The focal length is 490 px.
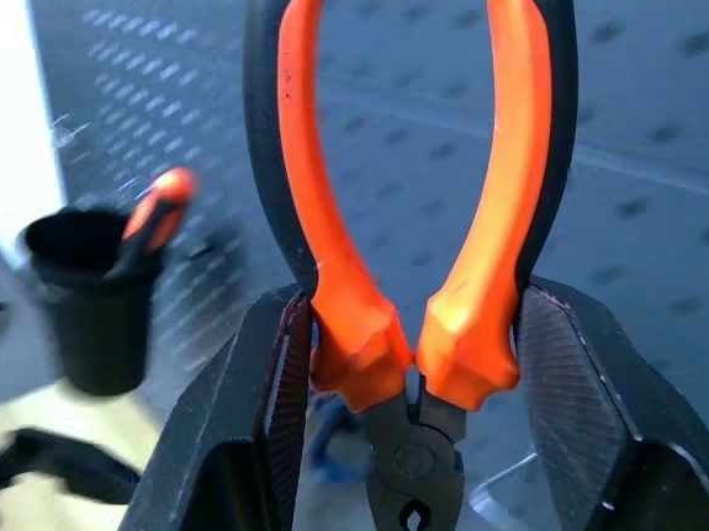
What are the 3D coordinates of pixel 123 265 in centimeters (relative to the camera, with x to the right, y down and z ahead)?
(-13.9, 0.0, 29.0)

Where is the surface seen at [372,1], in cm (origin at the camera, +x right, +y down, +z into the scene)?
(0.8, -11.8, 21.3)

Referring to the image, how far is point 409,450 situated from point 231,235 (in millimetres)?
270

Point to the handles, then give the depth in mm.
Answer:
[347, 340], 89 mm

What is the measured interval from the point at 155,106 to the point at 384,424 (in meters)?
0.35

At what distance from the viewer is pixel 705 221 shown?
0.498 feet

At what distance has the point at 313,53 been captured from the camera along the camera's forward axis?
0.246 ft

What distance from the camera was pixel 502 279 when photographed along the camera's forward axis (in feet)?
0.28

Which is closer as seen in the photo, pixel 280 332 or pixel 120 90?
pixel 280 332

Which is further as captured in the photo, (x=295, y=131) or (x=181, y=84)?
(x=181, y=84)

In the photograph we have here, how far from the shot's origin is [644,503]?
0.06 m

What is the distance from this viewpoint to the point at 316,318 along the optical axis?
0.09 m

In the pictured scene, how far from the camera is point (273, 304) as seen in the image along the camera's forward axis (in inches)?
3.26

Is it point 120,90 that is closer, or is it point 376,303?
point 376,303

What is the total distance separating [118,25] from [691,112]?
1.278 feet

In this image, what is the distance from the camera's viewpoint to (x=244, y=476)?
6.1 centimetres

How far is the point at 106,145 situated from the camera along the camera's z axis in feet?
1.45

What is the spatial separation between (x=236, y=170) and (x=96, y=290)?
11.4cm
